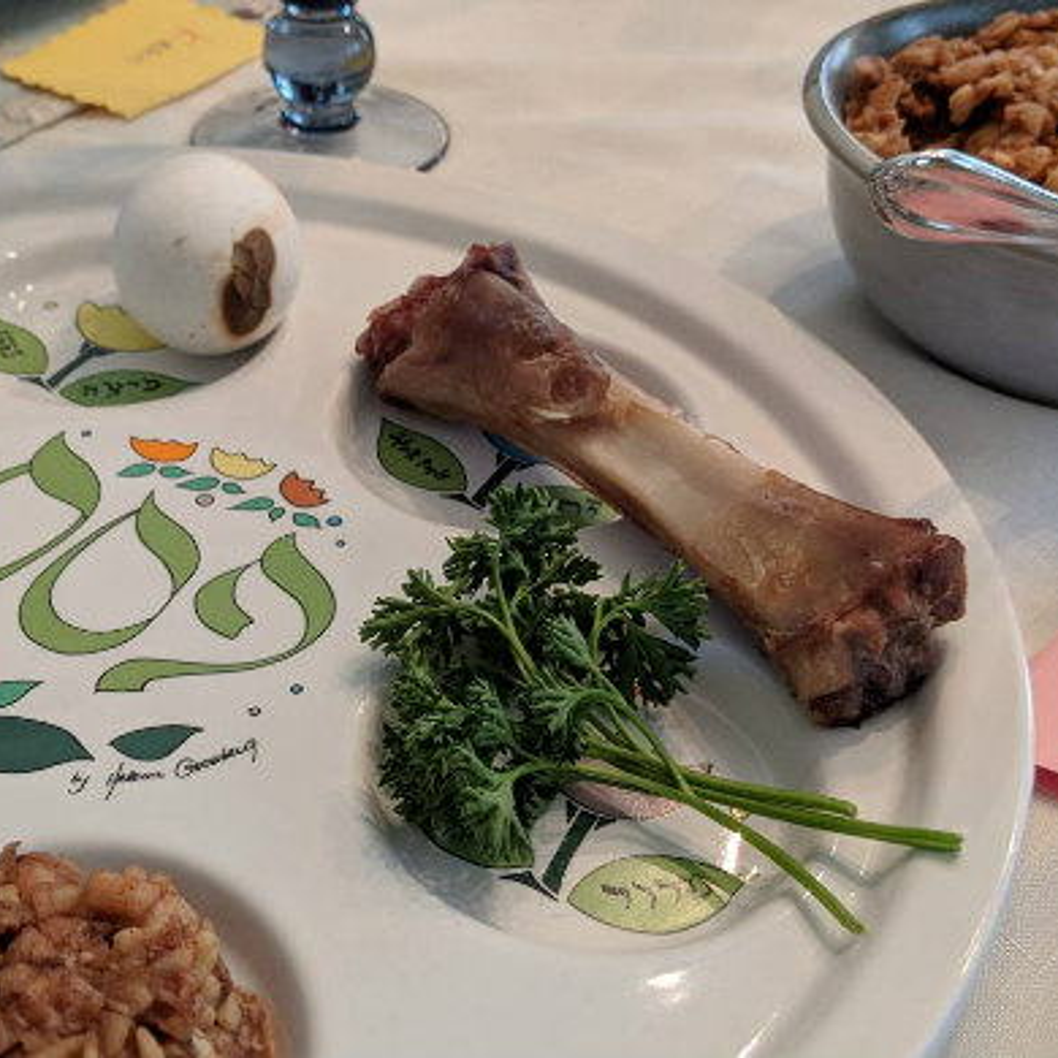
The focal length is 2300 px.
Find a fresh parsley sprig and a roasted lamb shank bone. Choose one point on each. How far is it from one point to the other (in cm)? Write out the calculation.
Fresh parsley sprig: pixel (560, 693), depth ~ 44.1 cm
Roasted lamb shank bone: pixel (682, 484), depth ~ 50.0 cm
Gap across the image ~ 5.4 cm
Depth gap = 50.0 - 44.1 = 5.9 cm
Distance = sqrt(gap across the image**2 + depth gap**2) = sqrt(5.4**2 + 5.9**2) = 8.0 cm
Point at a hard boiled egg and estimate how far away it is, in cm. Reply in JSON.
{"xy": [204, 253], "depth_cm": 54.8}
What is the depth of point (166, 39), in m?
0.74
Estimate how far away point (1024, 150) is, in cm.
55.2
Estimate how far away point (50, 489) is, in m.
0.53
